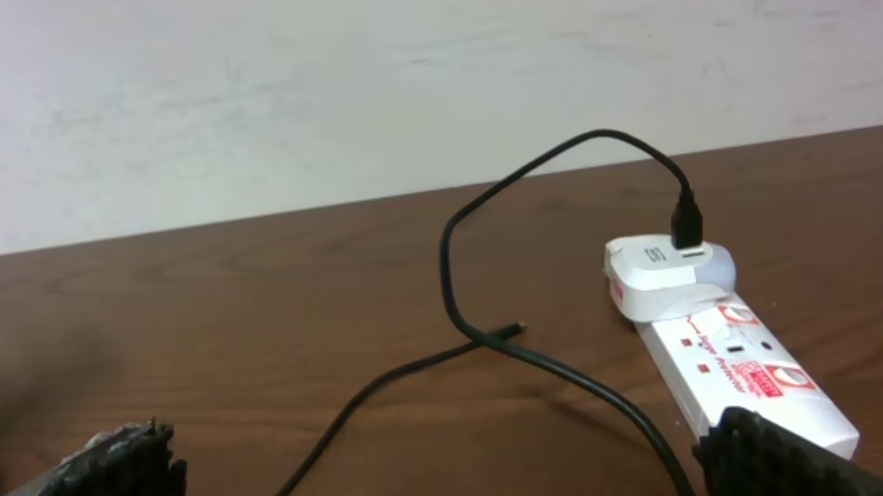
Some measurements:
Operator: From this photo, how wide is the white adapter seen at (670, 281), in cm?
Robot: 5 centimeters.
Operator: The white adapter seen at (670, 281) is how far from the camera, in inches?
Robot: 12 inches.
